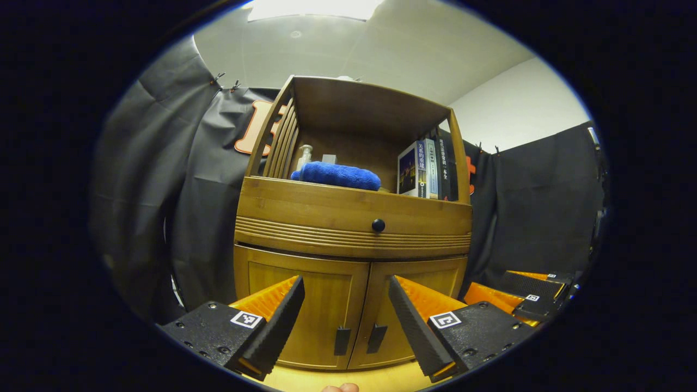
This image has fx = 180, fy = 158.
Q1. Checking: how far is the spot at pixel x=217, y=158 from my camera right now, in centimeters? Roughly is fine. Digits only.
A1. 55

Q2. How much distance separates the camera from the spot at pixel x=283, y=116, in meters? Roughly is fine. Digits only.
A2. 0.50

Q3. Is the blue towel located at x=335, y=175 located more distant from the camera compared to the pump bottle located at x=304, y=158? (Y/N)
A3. N

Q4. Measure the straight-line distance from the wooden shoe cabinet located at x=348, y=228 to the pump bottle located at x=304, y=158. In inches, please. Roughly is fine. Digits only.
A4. 15

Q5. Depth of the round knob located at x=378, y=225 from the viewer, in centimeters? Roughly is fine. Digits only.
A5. 31

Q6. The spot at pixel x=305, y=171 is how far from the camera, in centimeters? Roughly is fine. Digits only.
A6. 35

